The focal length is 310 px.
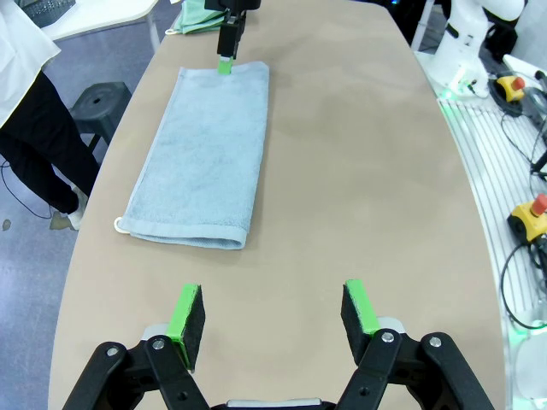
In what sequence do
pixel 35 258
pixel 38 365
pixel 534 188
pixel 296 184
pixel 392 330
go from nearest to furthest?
pixel 392 330 → pixel 296 184 → pixel 534 188 → pixel 38 365 → pixel 35 258

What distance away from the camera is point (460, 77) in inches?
27.73

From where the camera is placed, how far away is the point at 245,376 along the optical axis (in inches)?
12.02

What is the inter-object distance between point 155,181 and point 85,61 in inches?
101.01

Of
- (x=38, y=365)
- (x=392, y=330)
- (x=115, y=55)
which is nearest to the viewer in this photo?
(x=392, y=330)

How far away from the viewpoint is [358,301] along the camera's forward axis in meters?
0.118

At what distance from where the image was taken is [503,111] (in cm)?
74.6

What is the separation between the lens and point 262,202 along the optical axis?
41.4cm

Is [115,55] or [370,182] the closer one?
[370,182]

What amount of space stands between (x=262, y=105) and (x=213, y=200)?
19.8cm

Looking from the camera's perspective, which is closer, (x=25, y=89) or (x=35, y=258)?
(x=25, y=89)

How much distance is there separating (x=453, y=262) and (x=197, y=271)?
1.115 ft

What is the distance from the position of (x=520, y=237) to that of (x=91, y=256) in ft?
2.638

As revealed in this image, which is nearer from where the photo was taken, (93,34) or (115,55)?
(115,55)

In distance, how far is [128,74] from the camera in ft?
6.503

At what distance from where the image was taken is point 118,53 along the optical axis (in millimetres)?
2151

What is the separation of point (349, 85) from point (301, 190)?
0.261 meters

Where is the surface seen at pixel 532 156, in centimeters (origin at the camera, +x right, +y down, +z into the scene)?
(75.0, -15.6, 66.1)

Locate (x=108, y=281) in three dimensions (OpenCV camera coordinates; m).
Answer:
(-0.213, 0.092, 0.355)

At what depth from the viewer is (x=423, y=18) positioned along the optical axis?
156.5cm

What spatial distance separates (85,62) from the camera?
211.4 cm

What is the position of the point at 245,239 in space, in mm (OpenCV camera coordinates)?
(-33, 36, 381)

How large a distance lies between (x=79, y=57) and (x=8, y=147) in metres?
1.984
